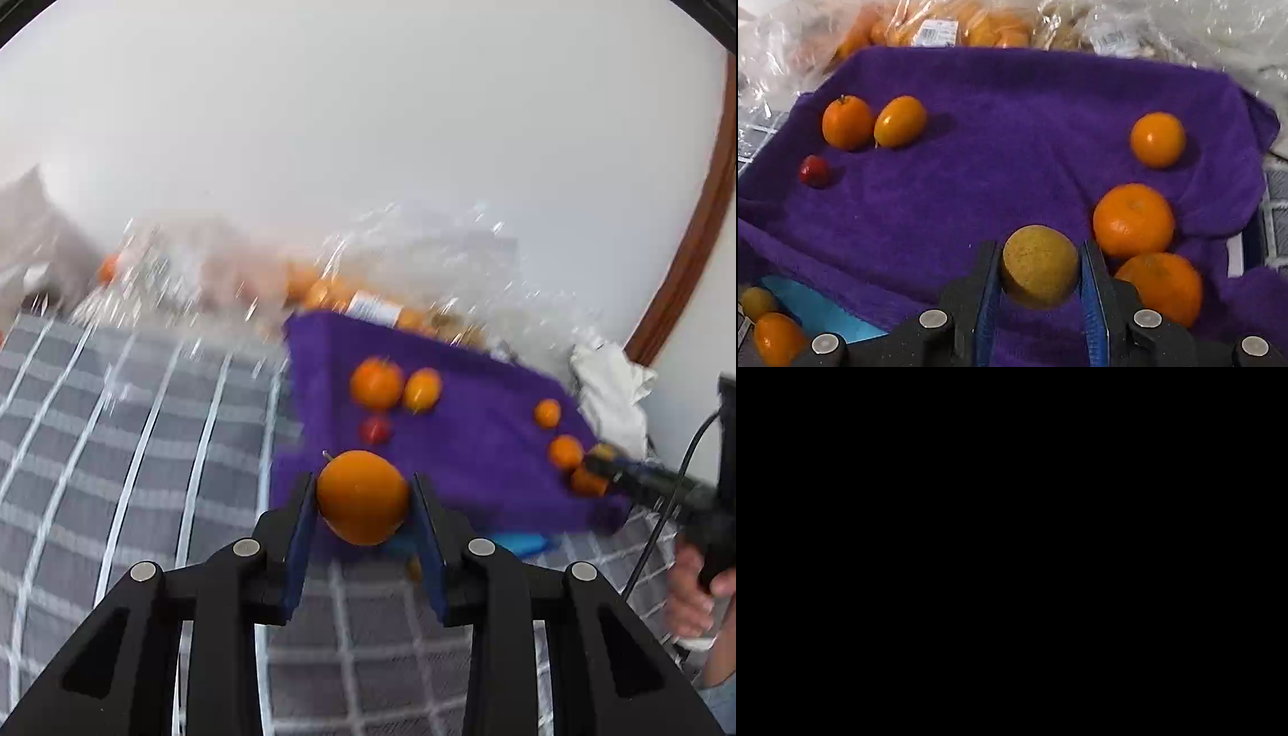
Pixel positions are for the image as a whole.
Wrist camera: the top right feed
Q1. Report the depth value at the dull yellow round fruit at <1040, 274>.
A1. 4.1 in

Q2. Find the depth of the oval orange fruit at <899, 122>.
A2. 9.3 in

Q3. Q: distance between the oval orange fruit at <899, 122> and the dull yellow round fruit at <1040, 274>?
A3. 6.9 in

